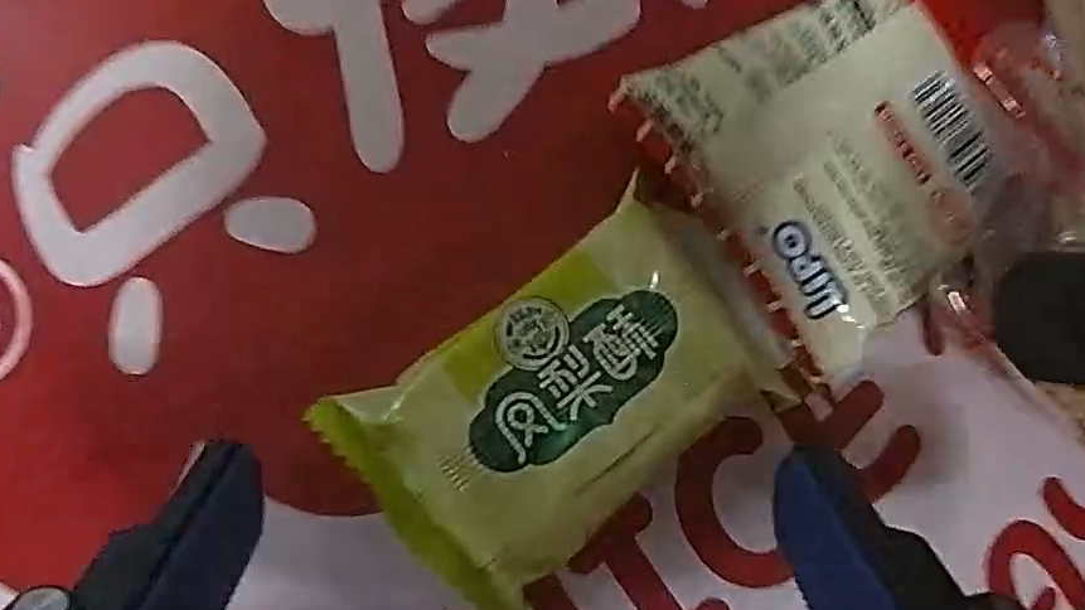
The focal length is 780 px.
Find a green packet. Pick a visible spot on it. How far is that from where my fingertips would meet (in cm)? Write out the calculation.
Where the fingertips would meet: pixel (504, 451), depth ≈ 13.1 cm
Green packet: pixel (522, 432), depth ≈ 11.7 cm
Ahead = object depth − fingertip depth = 11.7 − 13.1 = -1.4 cm
Right of the fingertips ≈ 0.3 cm
Down from the fingertips ≈ -0.7 cm
Straight-line distance = √(ahead² + right² + down²) = √((-1.4)² + 0.3² + (-0.7)²) = 1.6 cm
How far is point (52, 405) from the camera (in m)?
0.14
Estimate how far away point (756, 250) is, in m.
0.13
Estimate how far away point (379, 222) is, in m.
0.15
